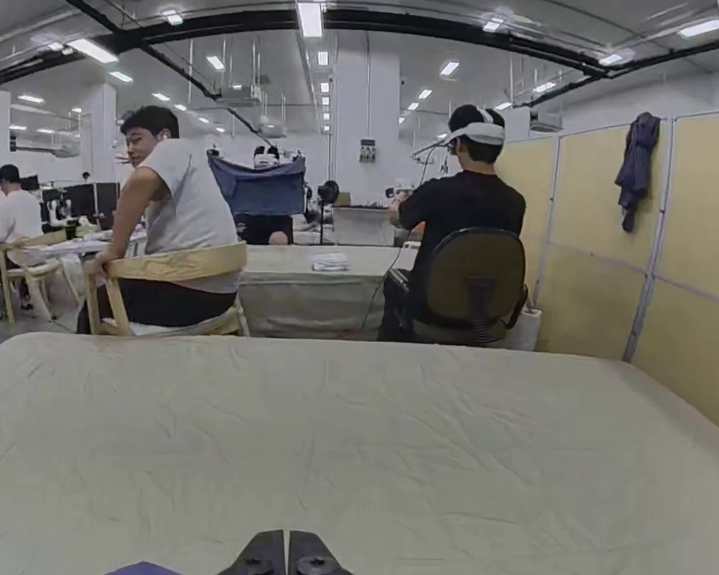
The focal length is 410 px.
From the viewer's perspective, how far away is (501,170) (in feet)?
10.04

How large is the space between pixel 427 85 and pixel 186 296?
7506 mm

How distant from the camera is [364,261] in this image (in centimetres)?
252.1

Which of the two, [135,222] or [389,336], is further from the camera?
[389,336]

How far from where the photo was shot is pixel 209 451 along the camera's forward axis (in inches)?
22.55

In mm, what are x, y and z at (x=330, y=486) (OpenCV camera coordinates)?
(-34, 275, 523)

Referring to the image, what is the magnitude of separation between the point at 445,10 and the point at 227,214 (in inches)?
251.98

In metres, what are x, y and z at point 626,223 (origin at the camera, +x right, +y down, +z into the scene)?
(1.202, -0.327, 1.623)

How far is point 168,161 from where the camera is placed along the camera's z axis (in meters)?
1.17

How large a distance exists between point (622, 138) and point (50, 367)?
238.8 centimetres

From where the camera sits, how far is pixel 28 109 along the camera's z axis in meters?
5.90

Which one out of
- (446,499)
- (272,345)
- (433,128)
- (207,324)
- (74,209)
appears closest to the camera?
(446,499)

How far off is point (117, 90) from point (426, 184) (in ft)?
27.13

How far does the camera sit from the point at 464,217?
1543 millimetres

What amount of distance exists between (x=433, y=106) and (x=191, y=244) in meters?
7.45

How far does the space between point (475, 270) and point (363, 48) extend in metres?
6.00

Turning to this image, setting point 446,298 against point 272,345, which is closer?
point 272,345

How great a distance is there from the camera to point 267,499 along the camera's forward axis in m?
0.48

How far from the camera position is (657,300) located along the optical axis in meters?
1.41

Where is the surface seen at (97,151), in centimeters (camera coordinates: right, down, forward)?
(-502.2, -293.0, 684.5)

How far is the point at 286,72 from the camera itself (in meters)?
7.18

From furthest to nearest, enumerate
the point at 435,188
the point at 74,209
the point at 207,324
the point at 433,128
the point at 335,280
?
the point at 433,128, the point at 74,209, the point at 335,280, the point at 435,188, the point at 207,324

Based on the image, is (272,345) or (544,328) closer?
(272,345)
